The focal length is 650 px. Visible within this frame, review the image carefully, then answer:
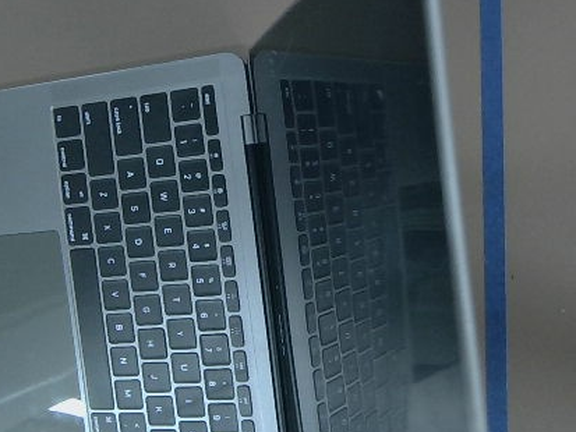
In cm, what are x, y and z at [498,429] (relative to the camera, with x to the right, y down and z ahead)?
(10.5, 10.6, 32.5)

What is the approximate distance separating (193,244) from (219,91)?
3.34 inches

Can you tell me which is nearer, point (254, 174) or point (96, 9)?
point (254, 174)

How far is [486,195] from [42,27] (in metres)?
0.271

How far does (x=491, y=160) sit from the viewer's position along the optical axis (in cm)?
30.9

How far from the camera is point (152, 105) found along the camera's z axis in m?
0.357

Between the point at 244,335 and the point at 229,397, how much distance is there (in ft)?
0.119

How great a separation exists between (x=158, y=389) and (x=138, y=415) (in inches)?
0.83

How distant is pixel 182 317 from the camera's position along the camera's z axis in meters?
0.366

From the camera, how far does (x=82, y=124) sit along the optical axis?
0.372 meters

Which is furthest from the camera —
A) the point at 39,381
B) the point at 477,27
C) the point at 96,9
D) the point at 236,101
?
the point at 39,381

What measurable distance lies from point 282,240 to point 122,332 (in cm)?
11.3

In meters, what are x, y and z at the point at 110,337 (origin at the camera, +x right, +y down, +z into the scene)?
(-0.101, 0.069, 0.381)

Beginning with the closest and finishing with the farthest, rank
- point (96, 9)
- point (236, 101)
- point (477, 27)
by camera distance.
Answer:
point (477, 27) < point (236, 101) < point (96, 9)

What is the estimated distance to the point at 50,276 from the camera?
0.391 metres

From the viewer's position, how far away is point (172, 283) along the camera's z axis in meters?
0.365

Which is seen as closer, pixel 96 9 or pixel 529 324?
pixel 529 324

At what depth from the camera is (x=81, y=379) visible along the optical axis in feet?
1.284

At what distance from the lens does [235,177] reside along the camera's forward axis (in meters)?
0.347

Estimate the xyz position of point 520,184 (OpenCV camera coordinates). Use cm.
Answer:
(11.2, -1.5, 30.7)

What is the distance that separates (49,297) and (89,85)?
0.127 meters

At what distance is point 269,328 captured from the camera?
0.353 meters

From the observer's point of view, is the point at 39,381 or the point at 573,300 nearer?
the point at 573,300
